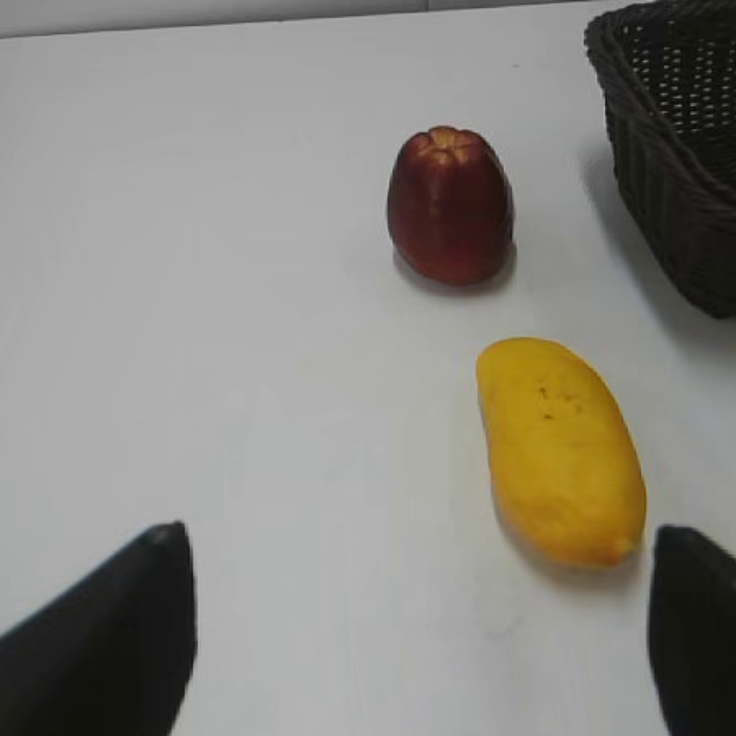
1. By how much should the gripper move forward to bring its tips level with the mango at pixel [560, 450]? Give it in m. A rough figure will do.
0.20 metres more.
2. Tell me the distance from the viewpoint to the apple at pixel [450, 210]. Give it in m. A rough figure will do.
0.45 metres.
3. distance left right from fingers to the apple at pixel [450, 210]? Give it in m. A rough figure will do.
From here, 0.02 metres to the right.
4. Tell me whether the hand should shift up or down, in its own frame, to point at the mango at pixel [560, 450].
You'd move down.
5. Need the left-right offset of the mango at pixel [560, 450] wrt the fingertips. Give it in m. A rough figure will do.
It comes to 0.06 metres to the right.
